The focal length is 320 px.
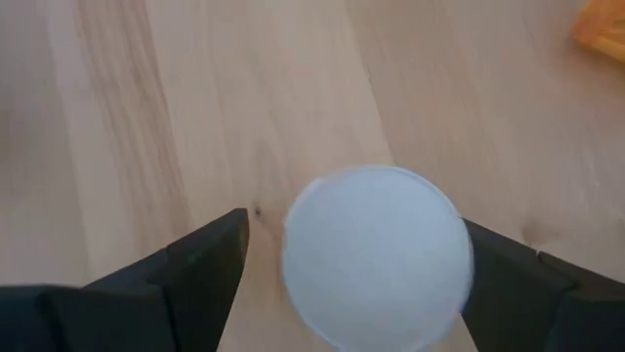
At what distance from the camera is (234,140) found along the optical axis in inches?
5.66

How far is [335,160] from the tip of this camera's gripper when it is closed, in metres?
0.04

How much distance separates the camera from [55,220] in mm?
139

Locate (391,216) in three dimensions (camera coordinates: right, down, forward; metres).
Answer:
(0.019, 0.010, 0.074)

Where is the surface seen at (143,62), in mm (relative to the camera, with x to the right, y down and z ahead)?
(-80, -54, 149)

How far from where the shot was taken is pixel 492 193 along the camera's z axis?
14.1cm

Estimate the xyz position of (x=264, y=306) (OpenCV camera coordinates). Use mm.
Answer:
(-20, 56, 134)

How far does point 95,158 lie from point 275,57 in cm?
9.5

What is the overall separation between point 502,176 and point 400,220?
0.09m

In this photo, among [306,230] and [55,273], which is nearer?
[306,230]

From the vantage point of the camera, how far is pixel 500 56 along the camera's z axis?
0.491 feet

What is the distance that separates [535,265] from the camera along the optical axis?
65 mm

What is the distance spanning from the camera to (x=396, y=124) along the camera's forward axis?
0.14 m

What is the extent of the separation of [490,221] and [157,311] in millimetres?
135

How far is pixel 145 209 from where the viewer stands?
0.14 metres

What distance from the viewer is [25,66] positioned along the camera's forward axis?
149 mm

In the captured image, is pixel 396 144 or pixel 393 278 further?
pixel 396 144

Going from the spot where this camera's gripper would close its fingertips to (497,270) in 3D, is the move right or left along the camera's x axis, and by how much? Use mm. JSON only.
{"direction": "right", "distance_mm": 34}

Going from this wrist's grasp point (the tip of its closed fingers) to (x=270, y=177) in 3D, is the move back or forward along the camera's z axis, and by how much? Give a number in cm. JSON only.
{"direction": "forward", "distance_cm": 3.2}

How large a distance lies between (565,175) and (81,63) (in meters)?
0.23

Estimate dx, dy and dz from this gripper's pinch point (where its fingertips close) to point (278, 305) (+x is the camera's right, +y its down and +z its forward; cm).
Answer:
(-2.5, 3.7, 2.5)

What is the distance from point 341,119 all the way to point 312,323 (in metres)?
0.10

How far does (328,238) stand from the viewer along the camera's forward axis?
7.4 cm

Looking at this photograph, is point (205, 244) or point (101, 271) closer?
point (205, 244)
